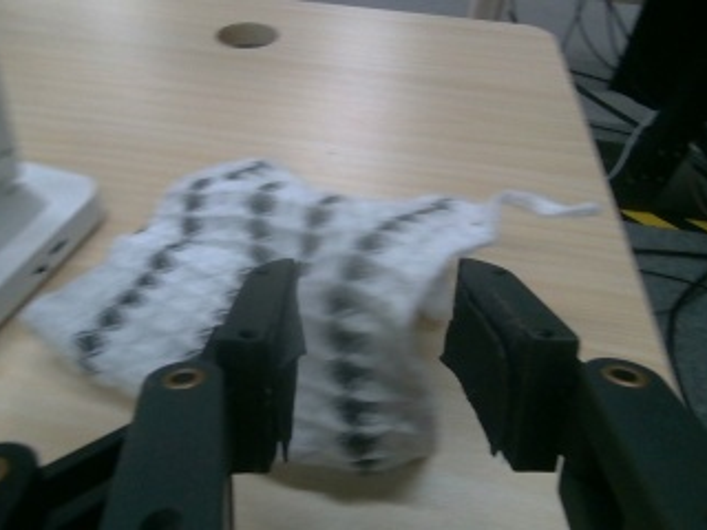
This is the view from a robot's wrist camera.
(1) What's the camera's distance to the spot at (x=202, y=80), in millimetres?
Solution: 328 millimetres from the camera.
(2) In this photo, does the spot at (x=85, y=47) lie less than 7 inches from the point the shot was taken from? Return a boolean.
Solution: false
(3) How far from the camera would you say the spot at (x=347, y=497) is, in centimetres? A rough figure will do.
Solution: That's 16 centimetres.
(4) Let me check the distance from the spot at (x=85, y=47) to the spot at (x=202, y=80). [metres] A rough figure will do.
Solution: My estimate is 0.11 metres.
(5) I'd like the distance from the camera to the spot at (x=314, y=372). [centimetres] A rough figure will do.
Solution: The camera is 15 centimetres from the spot at (x=314, y=372).
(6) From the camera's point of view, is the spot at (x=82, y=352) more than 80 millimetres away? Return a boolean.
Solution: true
